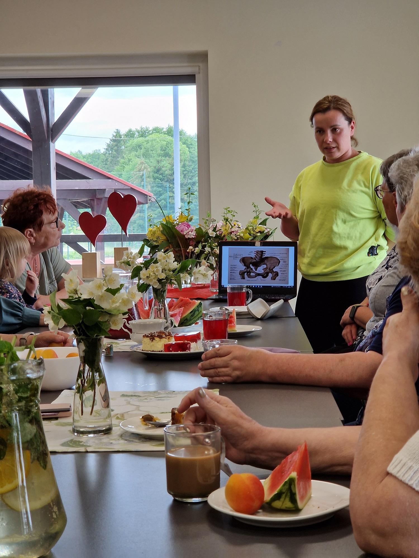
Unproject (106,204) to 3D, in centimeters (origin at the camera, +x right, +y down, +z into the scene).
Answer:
(-86, -63, 491)

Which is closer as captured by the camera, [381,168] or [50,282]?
[381,168]

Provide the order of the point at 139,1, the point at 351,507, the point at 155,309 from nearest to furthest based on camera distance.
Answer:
the point at 351,507 < the point at 155,309 < the point at 139,1

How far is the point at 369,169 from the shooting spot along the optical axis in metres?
3.38

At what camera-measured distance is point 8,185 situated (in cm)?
487

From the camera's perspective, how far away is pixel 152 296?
224cm

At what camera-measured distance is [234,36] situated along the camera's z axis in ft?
14.4

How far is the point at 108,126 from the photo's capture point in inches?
189

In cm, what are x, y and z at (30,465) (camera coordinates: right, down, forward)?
(-19, 20, 62)

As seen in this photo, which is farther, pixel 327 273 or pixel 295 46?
pixel 295 46

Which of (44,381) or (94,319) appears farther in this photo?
(44,381)

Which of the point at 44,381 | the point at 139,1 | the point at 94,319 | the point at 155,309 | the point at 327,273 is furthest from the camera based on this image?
the point at 139,1

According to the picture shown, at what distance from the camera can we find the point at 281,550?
67cm

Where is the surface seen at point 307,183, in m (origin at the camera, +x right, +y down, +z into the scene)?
(0.60, -0.59, 3.59)

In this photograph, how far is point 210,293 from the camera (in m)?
3.31

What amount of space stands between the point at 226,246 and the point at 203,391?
7.20ft

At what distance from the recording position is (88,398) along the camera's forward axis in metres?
1.07

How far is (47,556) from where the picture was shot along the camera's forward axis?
2.18 feet

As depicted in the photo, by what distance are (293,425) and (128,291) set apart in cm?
42

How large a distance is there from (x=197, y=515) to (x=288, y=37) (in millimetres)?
4244

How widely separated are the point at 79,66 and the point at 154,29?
694 mm

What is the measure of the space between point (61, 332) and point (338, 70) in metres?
3.40

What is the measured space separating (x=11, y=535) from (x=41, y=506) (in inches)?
1.5
